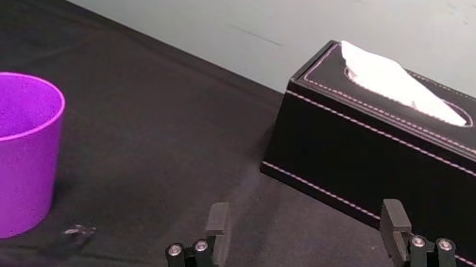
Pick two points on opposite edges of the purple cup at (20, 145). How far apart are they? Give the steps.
Physical size: about 9.4 cm
Edge pixels: (20, 74), (20, 232)
Apparent size = 232 - 74 = 158 px
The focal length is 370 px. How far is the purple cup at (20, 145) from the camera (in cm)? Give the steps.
Distance from the camera = focal length * physical size / apparent size = 370 * 9.4 / 158 = 22.0 cm
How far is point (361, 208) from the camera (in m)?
0.30
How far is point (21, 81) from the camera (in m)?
0.22
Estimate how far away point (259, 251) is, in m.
0.26
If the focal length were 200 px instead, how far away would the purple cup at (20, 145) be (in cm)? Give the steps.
Distance from the camera = focal length * physical size / apparent size = 200 * 9.4 / 158 = 11.9 cm
